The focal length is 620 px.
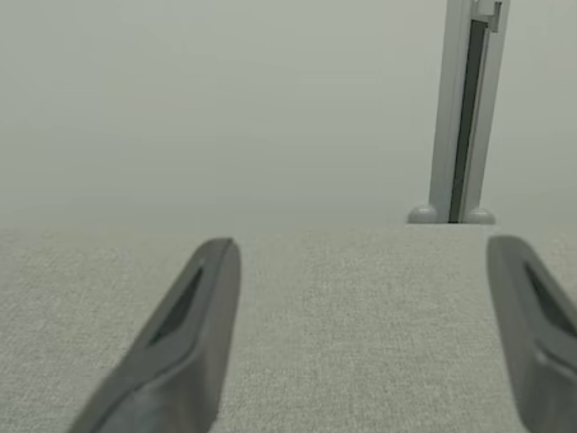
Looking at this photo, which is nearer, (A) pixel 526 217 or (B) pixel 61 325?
(B) pixel 61 325

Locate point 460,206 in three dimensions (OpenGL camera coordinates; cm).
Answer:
(23.8, 1.3, -84.1)

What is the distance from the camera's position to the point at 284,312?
1.209ft

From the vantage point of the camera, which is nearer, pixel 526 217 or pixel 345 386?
pixel 345 386

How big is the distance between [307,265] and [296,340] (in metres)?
0.092

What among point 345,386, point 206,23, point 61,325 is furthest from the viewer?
point 206,23

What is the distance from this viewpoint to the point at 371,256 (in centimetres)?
43.7

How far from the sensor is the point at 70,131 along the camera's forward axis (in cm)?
80.2

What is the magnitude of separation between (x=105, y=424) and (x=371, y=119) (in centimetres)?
73.7

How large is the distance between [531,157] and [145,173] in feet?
1.627

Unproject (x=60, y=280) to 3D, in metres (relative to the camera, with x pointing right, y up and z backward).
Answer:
(-0.142, -0.041, -0.421)

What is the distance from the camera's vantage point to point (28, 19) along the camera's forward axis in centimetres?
74.6

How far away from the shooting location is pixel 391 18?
0.728 metres

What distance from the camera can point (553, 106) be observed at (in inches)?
29.65

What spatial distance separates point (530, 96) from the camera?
2.460 feet

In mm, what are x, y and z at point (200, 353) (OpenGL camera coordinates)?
(-11, -17, -81)

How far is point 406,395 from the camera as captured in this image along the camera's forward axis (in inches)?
11.70

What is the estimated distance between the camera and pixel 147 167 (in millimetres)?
819

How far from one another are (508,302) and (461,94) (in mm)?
722

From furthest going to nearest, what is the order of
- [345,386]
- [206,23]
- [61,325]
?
1. [206,23]
2. [61,325]
3. [345,386]

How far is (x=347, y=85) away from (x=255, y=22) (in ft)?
0.428

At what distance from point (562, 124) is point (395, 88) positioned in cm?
22.1

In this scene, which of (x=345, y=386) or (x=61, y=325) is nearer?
(x=345, y=386)
